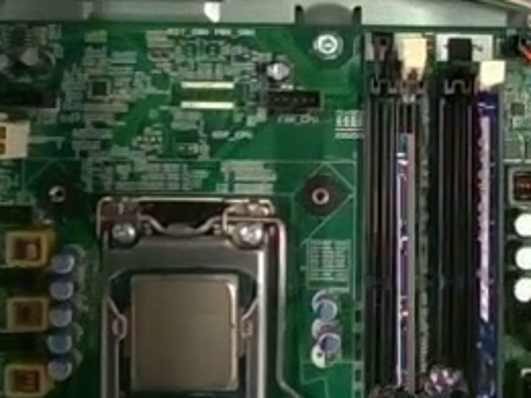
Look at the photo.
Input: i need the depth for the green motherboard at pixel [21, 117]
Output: That's 0.240 meters.
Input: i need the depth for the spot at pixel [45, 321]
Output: That's 0.237 meters.
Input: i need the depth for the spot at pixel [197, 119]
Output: That's 0.236 meters.
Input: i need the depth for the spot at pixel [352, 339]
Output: That's 0.237 meters.
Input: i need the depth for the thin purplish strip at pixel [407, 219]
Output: That's 0.226 meters.
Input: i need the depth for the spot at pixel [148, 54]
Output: That's 0.236 meters.
